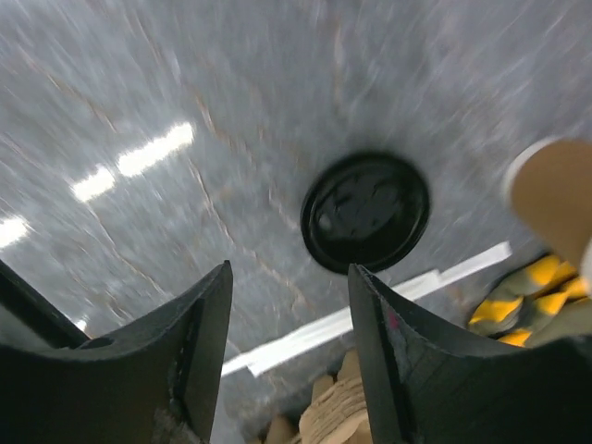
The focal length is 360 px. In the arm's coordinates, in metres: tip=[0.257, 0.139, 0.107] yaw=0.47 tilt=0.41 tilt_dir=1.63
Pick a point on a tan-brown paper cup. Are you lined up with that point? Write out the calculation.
Tan-brown paper cup: at (548, 180)
Spot straight below the gripper: (264, 182)
Error right in the picture ≈ 0.177 m
Error up in the picture ≈ 0.003 m
Picture right, in the arm's axes = (cos(yaw), sin(yaw)) = (cos(0.47), sin(0.47)) = (0.892, 0.453)
Picture up, in the arm's axes = (-sin(yaw), cos(yaw)) = (-0.453, 0.892)
Move = error right × picture right + error up × picture up = 0.177 × (0.892, 0.453) + 0.003 × (-0.453, 0.892) = (0.157, 0.083) m
Target = tip + move = (0.257, 0.139) + (0.157, 0.083) = (0.414, 0.222) m
Length of the move = √(0.157² + 0.083²) = 0.178 m
Lined up (within 0.02 m)? 0.178 ≥ 0.02, so no
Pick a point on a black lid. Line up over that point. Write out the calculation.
Black lid: at (364, 215)
Spot straight below the gripper: (264, 182)
Error right in the picture ≈ 0.068 m
Error up in the picture ≈ -0.027 m
Picture right, in the arm's axes = (cos(yaw), sin(yaw)) = (cos(0.47), sin(0.47)) = (0.892, 0.453)
Picture up, in the arm's axes = (-sin(yaw), cos(yaw)) = (-0.453, 0.892)
Move = error right × picture right + error up × picture up = 0.068 × (0.892, 0.453) + (-0.027) × (-0.453, 0.892) = (0.073, 0.007) m
Target = tip + move = (0.257, 0.139) + (0.073, 0.007) = (0.330, 0.146) m
Length of the move = √(0.073² + 0.007²) = 0.073 m
Lined up before moving (within 0.02 m)? 0.073 ≥ 0.02, so no
